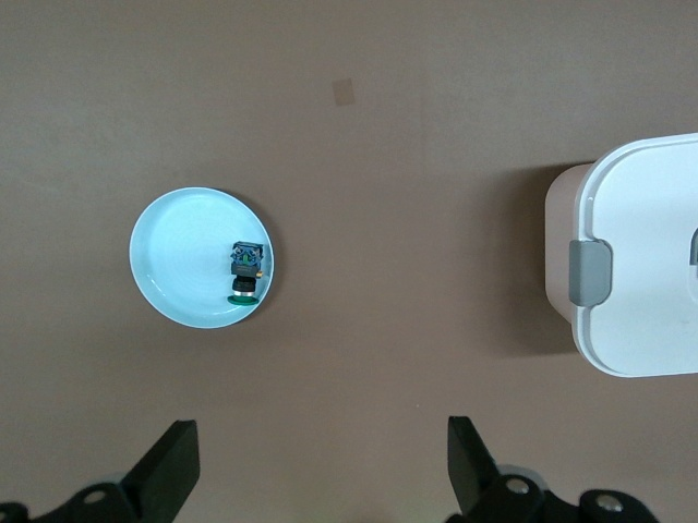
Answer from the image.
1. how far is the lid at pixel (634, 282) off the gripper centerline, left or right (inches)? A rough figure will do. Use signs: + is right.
+11
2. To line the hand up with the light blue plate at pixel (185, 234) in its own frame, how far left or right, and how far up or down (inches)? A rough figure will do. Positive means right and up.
-8, +3
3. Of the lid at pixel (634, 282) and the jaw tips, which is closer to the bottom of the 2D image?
the jaw tips
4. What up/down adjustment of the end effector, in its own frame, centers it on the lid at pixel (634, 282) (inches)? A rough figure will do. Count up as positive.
+1
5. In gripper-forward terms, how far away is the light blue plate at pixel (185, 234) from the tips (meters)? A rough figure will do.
0.39
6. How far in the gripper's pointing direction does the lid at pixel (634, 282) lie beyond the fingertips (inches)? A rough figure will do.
9
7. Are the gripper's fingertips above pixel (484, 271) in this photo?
no
